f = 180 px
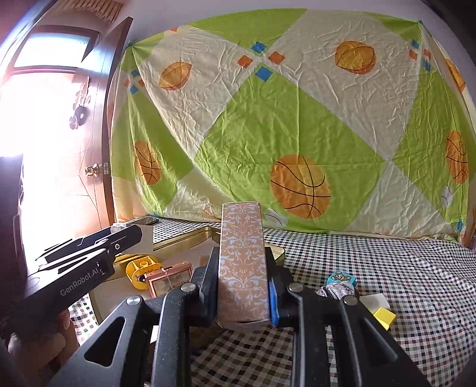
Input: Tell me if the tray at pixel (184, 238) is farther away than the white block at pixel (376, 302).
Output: yes
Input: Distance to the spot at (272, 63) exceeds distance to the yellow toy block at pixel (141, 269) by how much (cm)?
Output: 14.7
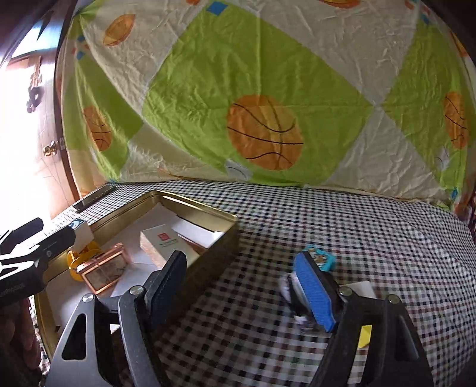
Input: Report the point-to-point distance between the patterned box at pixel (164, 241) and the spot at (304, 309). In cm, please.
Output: 16.4
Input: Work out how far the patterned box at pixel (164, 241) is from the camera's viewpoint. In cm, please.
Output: 19.6
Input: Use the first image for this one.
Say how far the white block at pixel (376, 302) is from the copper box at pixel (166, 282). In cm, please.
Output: 29.5
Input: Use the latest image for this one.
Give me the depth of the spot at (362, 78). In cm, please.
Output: 23.2
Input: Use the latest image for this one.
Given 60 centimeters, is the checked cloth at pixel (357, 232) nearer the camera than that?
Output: yes
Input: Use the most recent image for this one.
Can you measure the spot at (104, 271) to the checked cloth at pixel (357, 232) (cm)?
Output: 37.7
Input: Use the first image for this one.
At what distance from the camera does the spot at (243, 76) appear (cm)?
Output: 41.3
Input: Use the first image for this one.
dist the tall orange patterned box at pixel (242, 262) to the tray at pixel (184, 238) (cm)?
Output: 29.6
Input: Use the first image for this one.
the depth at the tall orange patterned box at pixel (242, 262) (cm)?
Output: 9.2
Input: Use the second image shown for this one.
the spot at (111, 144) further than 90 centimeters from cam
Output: no
